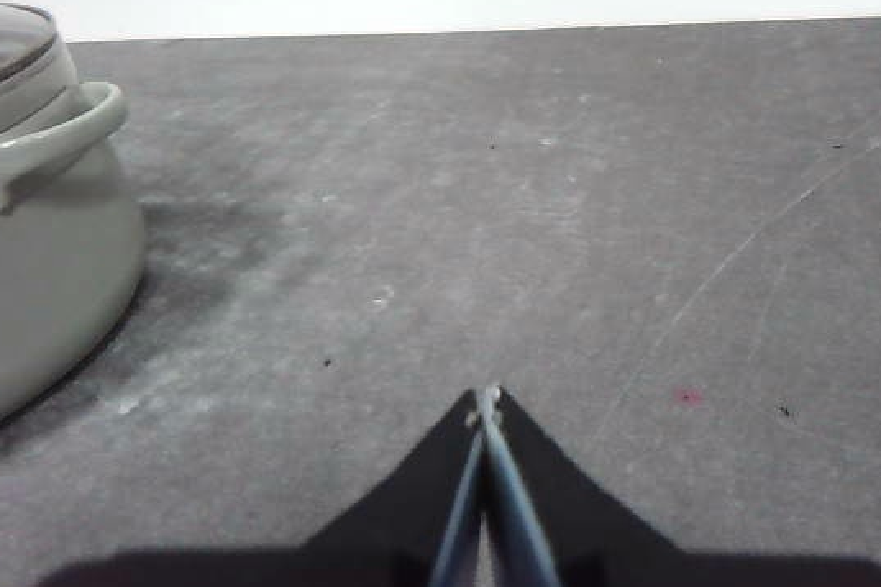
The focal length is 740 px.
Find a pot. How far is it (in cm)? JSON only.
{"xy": [22, 235], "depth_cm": 29.3}
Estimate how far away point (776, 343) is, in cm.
32.5
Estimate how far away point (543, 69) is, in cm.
66.3
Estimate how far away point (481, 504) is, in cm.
11.6
